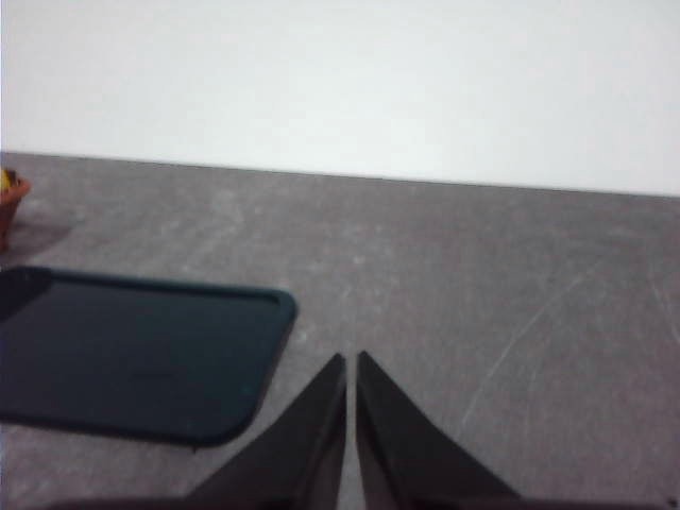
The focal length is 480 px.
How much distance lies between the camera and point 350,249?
503 millimetres

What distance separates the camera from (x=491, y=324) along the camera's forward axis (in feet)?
1.27

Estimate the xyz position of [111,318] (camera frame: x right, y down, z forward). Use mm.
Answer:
(-185, 50, 375)

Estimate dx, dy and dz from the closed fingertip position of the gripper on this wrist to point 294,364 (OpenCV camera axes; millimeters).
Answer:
(-39, 49, 215)

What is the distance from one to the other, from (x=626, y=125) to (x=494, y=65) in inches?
7.76

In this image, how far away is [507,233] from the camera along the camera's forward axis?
0.55 meters

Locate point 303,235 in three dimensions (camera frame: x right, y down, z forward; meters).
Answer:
(-0.050, -0.020, 0.528)

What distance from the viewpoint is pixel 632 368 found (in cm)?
34.6

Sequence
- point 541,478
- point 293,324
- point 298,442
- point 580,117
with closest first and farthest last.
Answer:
point 298,442 → point 541,478 → point 293,324 → point 580,117

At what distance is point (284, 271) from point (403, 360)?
16.1 centimetres

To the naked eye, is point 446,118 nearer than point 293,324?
No

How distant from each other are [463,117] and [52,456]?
1.963 feet

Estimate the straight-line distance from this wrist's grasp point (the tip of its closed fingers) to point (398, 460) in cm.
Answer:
5.0

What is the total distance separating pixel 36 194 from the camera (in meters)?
0.61

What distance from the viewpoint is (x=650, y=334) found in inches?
15.13

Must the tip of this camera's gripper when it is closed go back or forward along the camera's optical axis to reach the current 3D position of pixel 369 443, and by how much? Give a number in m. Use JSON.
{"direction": "back", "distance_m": 0.025}

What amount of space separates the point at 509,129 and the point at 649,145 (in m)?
0.19

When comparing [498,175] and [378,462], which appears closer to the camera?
[378,462]

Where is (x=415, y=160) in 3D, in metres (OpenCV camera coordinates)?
(0.099, -0.136, 0.700)

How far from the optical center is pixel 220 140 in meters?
0.72

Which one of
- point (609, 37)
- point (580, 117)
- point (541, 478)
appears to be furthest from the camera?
point (580, 117)

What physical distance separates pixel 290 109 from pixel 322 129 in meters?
0.05

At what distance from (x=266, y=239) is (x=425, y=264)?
0.17 metres

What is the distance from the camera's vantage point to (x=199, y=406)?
0.29 metres

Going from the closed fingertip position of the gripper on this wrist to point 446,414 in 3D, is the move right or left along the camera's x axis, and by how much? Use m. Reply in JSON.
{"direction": "right", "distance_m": 0.061}

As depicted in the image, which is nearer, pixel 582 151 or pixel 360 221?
pixel 360 221

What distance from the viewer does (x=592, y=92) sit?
636 mm
